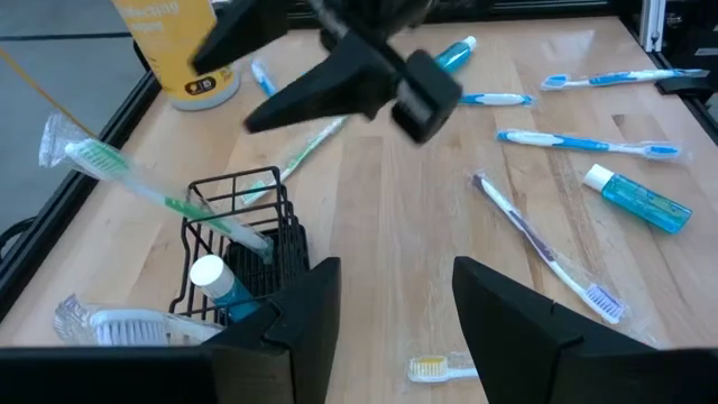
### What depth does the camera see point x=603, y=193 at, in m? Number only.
0.363

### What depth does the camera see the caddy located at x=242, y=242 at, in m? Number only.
0.316

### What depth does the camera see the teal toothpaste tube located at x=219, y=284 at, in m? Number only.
0.236

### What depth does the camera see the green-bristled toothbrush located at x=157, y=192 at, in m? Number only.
0.240

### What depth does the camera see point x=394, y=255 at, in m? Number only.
0.347

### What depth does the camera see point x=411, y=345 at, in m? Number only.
0.295

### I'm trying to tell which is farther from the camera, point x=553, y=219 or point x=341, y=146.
point x=341, y=146

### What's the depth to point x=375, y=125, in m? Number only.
0.465

